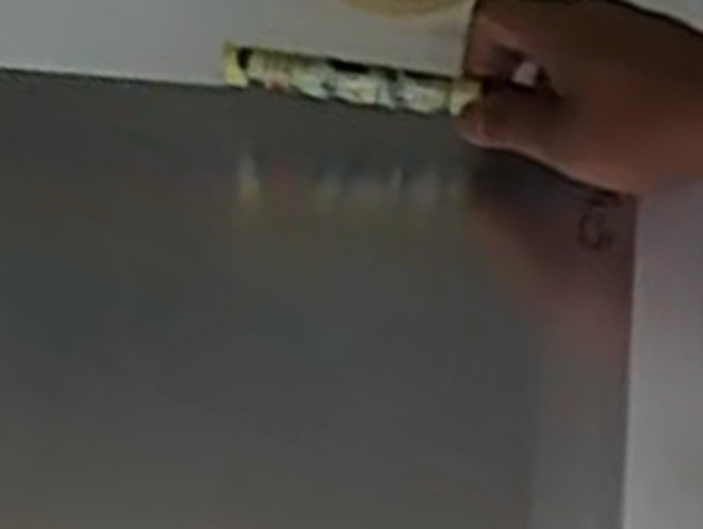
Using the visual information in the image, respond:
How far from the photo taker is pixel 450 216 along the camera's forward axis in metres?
0.689

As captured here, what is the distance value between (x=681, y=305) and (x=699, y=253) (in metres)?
0.022

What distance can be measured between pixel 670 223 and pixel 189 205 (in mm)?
203

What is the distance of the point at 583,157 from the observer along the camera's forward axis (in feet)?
1.928

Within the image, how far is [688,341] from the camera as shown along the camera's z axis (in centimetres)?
61.5

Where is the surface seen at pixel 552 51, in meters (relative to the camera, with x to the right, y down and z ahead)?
(0.071, -0.076, 0.606)

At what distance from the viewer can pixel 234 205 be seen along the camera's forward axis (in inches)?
27.82

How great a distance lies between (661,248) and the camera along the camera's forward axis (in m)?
0.628

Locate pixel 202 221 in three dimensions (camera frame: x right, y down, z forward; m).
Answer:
(-0.062, -0.018, 0.719)

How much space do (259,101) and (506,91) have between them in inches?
4.02

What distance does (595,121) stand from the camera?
0.579 metres

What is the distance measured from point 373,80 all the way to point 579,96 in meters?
0.091

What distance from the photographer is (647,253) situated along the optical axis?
2.057ft

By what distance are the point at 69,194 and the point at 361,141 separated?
5.13 inches

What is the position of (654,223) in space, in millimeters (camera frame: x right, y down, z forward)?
(112, -15, 630)

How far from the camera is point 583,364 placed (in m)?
0.704

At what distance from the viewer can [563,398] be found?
2.320 ft
